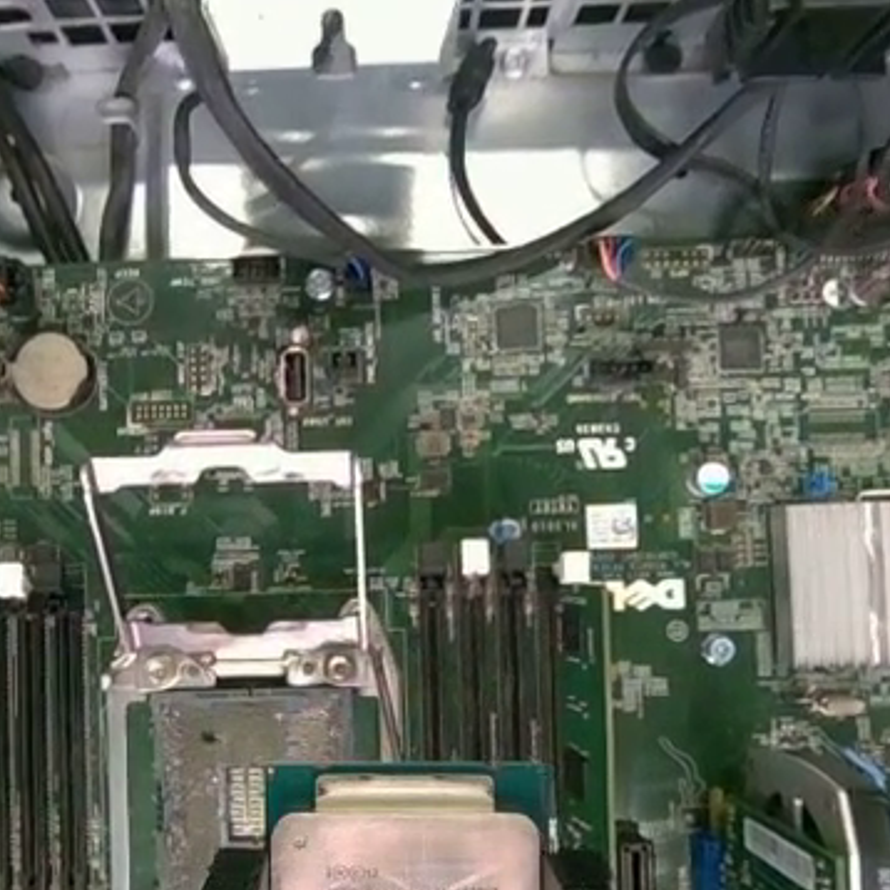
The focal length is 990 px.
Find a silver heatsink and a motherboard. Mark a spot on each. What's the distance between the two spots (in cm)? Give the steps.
Silver heatsink: pixel (868, 570), depth ~ 24.3 cm
Motherboard: pixel (719, 560), depth ~ 25.3 cm
Gap across the image ~ 3.4 cm
Depth gap = 25.3 - 24.3 = 1.0 cm
Distance = sqrt(gap across the image**2 + depth gap**2) = sqrt(3.4**2 + 1.0**2) = 3.5 cm
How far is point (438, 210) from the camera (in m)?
0.274
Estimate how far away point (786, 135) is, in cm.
25.9
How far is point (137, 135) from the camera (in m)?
0.279
